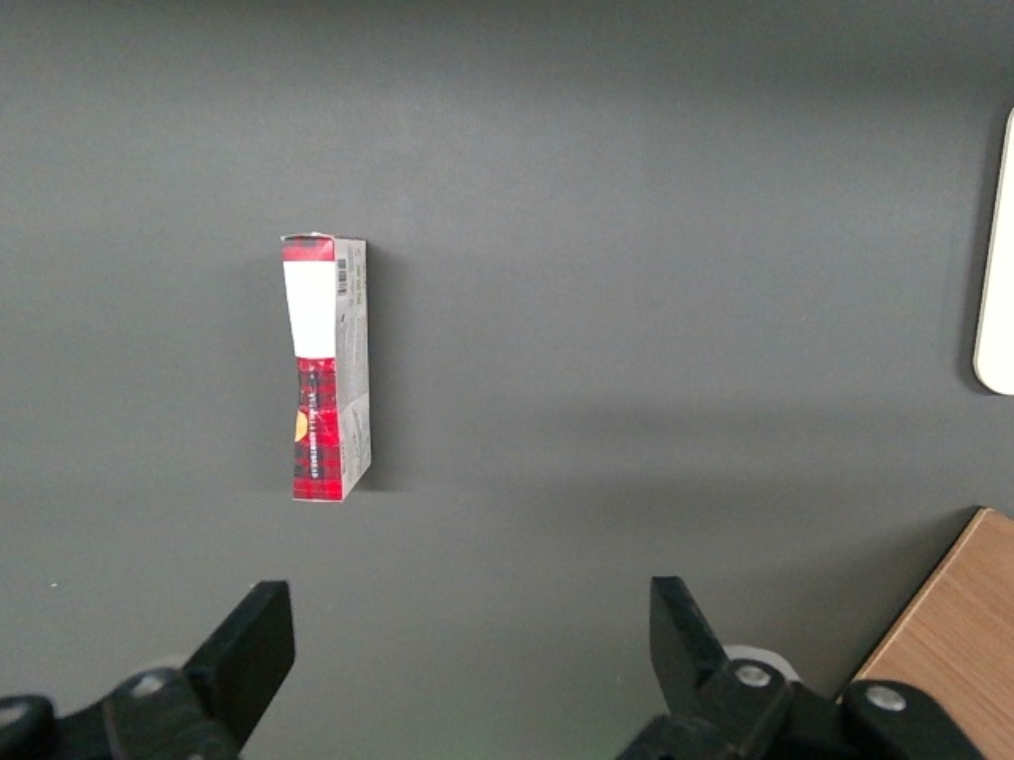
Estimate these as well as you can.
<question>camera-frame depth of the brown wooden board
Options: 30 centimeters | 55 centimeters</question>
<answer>55 centimeters</answer>
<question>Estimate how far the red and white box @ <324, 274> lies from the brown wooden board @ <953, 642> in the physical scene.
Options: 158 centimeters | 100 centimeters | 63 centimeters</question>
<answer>63 centimeters</answer>
